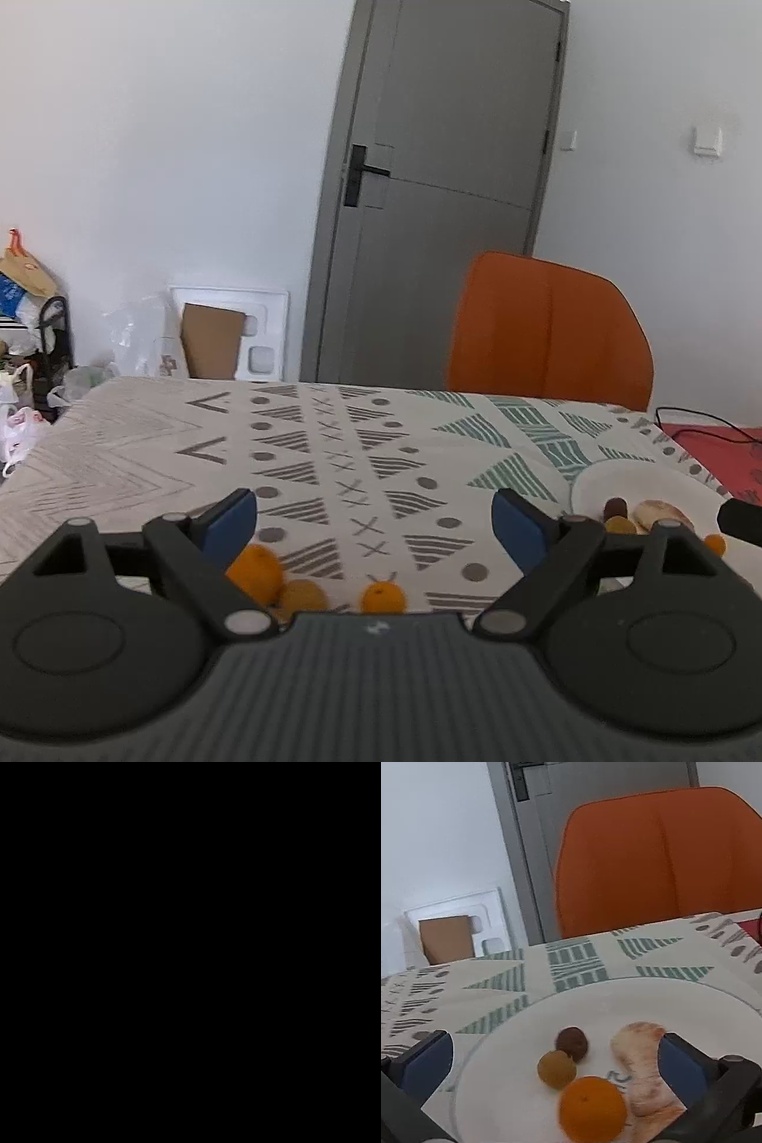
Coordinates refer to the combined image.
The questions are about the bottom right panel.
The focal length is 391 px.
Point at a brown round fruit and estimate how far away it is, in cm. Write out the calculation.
Pixel: (572, 1042)
Edge pixels: (558, 1032), (587, 1053)
Size in pixels = sqrt((587 - 558)^2 + (1053 - 1032)^2) = 36 px
Real size ≈ 2.6 cm
Depth = focal length * real size / size in pixels = 391 * 2.6 / 36 = 28.2 cm
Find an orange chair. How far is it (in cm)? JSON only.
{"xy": [672, 861], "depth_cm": 73.8}
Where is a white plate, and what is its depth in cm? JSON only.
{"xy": [725, 1017], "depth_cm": 25.2}
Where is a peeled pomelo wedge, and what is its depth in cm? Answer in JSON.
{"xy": [639, 1064], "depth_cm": 24.8}
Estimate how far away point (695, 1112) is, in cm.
6.7
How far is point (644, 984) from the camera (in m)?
0.30
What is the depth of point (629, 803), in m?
0.74
